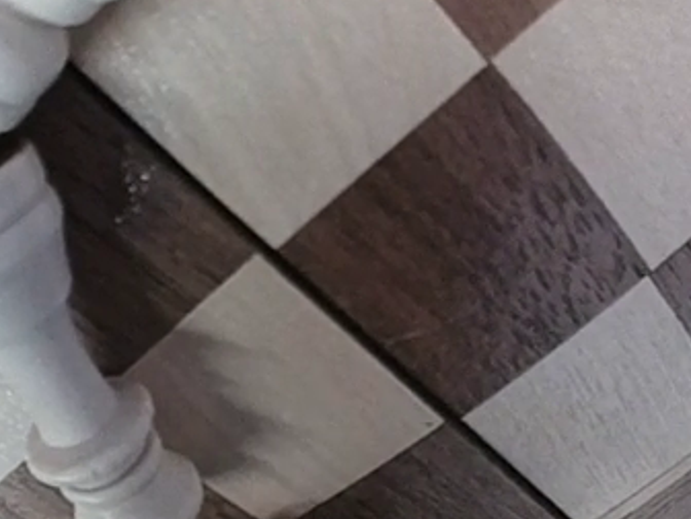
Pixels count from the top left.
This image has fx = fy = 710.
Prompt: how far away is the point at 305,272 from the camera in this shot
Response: 0.071 metres.

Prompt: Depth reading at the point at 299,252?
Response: 0.070 metres.

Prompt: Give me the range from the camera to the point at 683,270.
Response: 0.074 metres.

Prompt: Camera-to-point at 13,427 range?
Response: 0.079 metres.

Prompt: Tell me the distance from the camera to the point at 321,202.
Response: 0.068 metres.

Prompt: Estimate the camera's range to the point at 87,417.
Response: 0.064 metres.

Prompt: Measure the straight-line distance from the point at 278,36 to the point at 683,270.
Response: 0.051 metres.

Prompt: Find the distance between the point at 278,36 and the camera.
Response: 0.060 metres.

